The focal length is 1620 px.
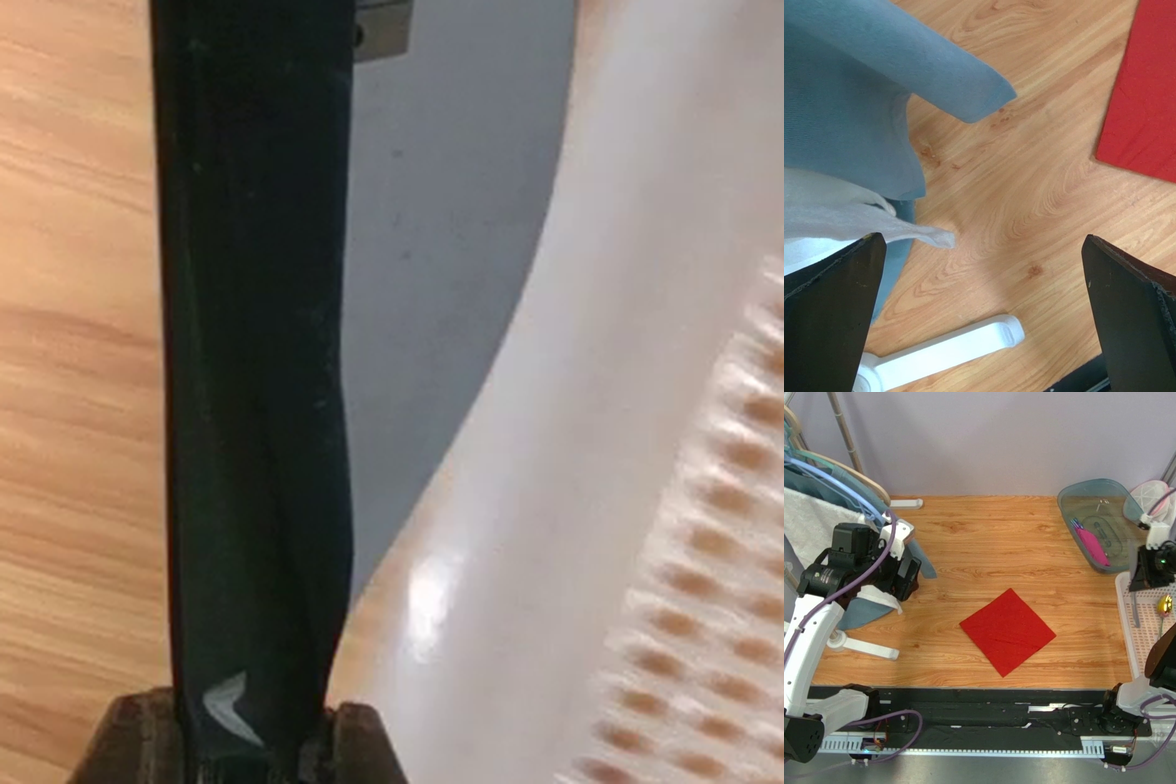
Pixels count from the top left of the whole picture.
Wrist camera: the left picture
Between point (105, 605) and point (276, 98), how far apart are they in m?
0.273

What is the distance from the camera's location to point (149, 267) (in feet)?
1.067

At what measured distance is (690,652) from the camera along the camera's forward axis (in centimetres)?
32.9

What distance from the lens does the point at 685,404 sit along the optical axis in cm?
31.3

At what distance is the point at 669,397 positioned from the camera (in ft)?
1.022

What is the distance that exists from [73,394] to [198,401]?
9.37 inches

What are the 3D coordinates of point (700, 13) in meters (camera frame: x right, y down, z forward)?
(0.033, -0.041, 0.187)

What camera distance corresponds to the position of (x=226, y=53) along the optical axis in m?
0.091

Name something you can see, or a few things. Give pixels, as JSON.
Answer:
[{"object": "white plastic basket", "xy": [685, 219]}]

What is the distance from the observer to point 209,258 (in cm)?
9.9

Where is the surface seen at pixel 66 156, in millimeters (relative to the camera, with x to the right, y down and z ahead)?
(-65, -46, 320)

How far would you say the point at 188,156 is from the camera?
9.5 centimetres

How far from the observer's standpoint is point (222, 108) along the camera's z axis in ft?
0.305
